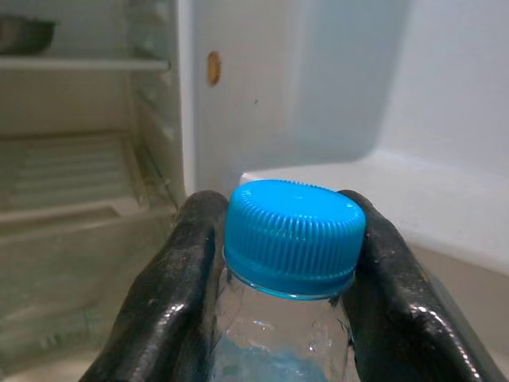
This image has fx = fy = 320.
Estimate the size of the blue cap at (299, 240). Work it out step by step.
True size ≈ 2.9 cm
Endpoints: (226, 226), (358, 253)
Apparent size = √((358 − 226)² + (253 − 226)²) = 135 px
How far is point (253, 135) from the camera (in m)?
0.174
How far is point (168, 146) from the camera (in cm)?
38.9
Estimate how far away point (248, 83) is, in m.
0.165
